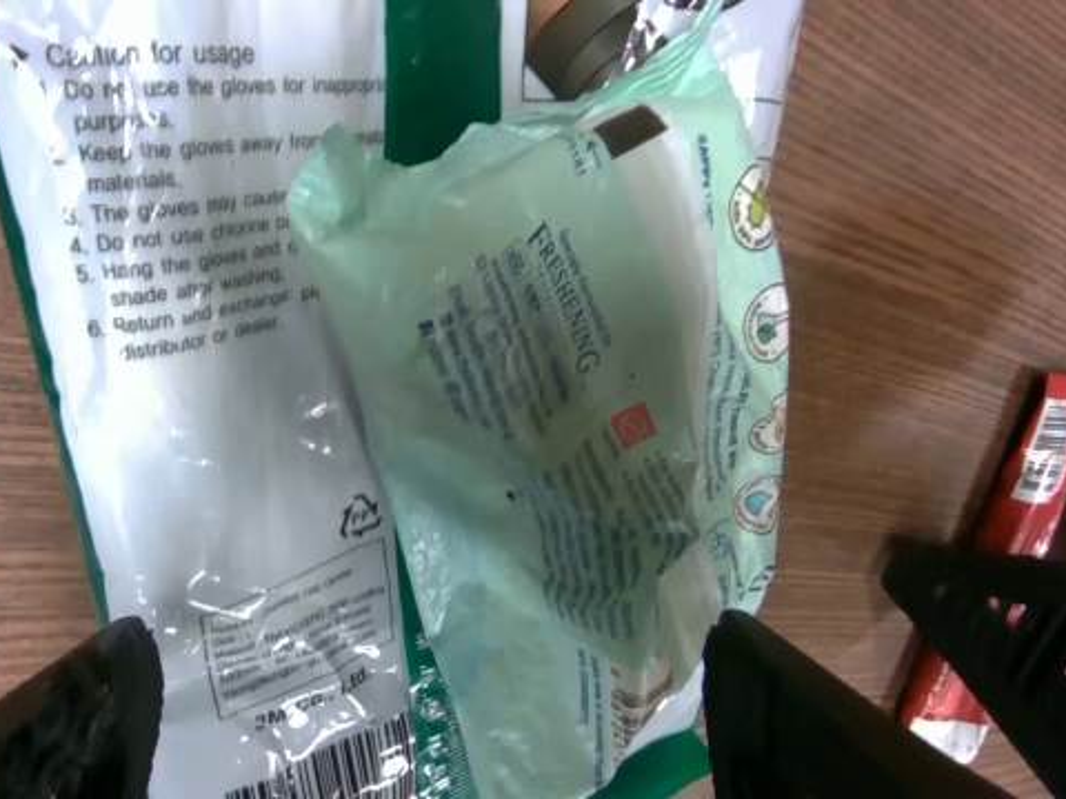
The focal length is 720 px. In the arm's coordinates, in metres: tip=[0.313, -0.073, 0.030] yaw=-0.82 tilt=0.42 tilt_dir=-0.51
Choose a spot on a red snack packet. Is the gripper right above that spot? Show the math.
Red snack packet: pixel (944, 713)
Where the gripper would land: (357, 541)
Offset right in the picture ≈ 0.211 m
Offset up in the picture ≈ -0.117 m
Picture right, in the arm's axes = (cos(yaw), sin(yaw)) = (cos(-0.82), sin(-0.82)) = (0.682, -0.731)
Picture up, in the arm's axes = (-sin(yaw), cos(yaw)) = (0.731, 0.682)
Move = offset right · picture right + offset up · picture up = 0.211 · (0.682, -0.731) + (-0.117) · (0.731, 0.682) = (0.058, -0.234) m
Target = tip + move = (0.313, -0.073) + (0.058, -0.234) = (0.371, -0.307) m
Length of the move = √(0.058² + (-0.234)²) = 0.241 m
Lined up (within 0.02 m)? 0.241 ≥ 0.02, so no
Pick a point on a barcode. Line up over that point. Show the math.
Barcode: pixel (1047, 456)
Where the gripper would land: (357, 541)
Offset right in the picture ≈ 0.222 m
Offset up in the picture ≈ -0.021 m, after correcting for the viewing angle (in raw pixels, the point is above the landing spot)
Picture right, in the arm's axes = (cos(yaw), sin(yaw)) = (cos(-0.82), sin(-0.82)) = (0.682, -0.731)
Picture up, in the arm's axes = (-sin(yaw), cos(yaw)) = (0.731, 0.682)
Move = offset right · picture right + offset up · picture up = 0.222 · (0.682, -0.731) + (-0.021) · (0.731, 0.682) = (0.136, -0.177) m
Target = tip + move = (0.313, -0.073) + (0.136, -0.177) = (0.449, -0.250) m
Length of the move = √(0.136² + (-0.177)²) = 0.223 m
Lined up already (within 0.02 m)? 0.223 ≥ 0.02, so no
